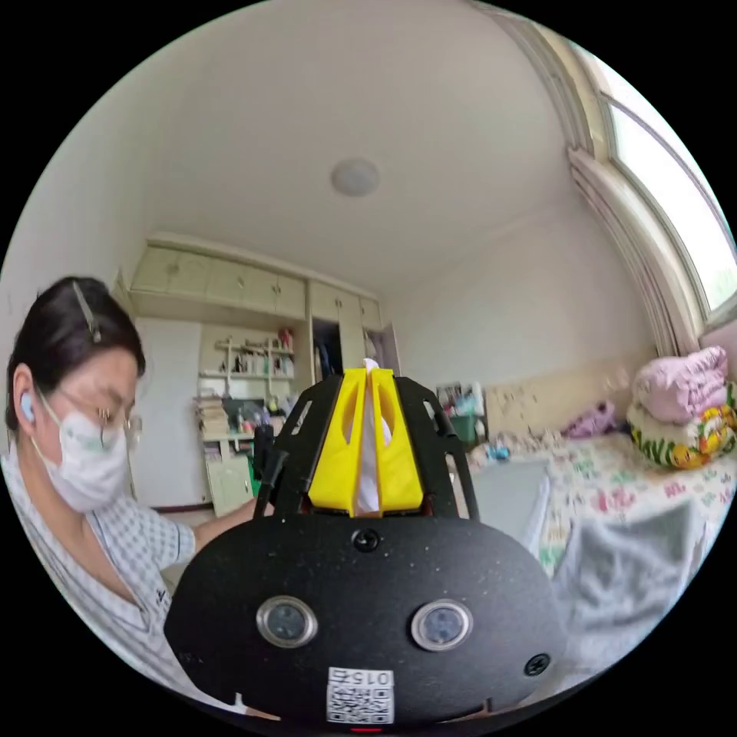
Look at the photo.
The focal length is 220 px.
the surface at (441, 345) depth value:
3.78 metres
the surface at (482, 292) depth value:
3.26 metres
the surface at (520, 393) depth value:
2.69 metres
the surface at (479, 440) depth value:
2.88 metres
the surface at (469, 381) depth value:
3.34 metres
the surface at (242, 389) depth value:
3.34 metres
